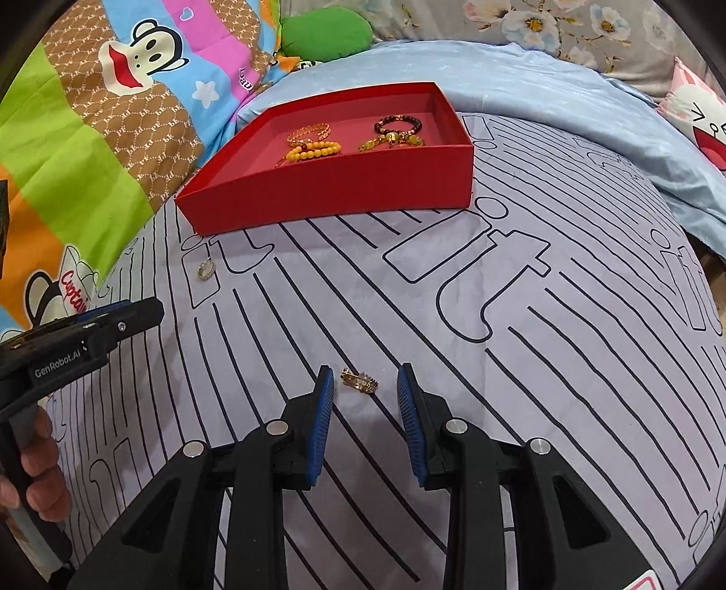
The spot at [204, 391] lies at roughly 6in from the camera.
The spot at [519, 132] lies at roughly 10in from the camera.
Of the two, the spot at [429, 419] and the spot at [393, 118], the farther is the spot at [393, 118].
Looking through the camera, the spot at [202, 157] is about 15in away.
